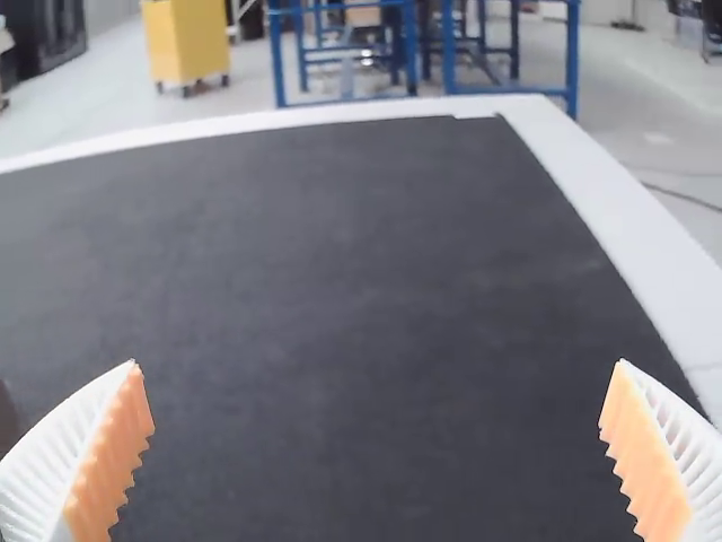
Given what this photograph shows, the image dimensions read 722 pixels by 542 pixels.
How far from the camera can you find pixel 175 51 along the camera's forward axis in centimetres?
377.4

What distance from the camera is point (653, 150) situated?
2.798 m

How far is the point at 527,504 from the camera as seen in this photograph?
1.002 ft

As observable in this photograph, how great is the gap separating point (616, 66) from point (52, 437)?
5281 mm

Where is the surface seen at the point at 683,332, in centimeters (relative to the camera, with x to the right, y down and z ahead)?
(24.4, 3.7, 42.6)

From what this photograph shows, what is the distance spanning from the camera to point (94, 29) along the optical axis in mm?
6179

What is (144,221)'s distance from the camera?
2.193 ft

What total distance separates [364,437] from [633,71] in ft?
16.278

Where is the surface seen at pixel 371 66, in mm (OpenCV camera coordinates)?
(16, -1568, 4228)

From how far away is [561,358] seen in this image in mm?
411

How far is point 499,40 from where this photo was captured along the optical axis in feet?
15.407

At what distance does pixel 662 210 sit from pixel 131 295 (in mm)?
550

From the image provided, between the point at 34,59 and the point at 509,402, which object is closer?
the point at 509,402

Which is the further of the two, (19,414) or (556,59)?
(556,59)

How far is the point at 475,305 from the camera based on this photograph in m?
0.475

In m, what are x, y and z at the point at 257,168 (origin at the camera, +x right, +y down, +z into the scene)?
(-0.144, -0.150, 0.783)

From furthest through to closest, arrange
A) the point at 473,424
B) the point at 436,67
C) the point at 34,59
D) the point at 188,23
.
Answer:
the point at 34,59
the point at 436,67
the point at 188,23
the point at 473,424

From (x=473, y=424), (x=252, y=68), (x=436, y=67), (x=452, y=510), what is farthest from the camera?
(x=252, y=68)

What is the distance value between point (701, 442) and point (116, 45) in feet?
24.572

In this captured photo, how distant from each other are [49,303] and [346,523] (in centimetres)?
38.4

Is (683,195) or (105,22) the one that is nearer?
(683,195)

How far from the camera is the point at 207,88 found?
164.75 inches

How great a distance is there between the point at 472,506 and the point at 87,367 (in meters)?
0.307
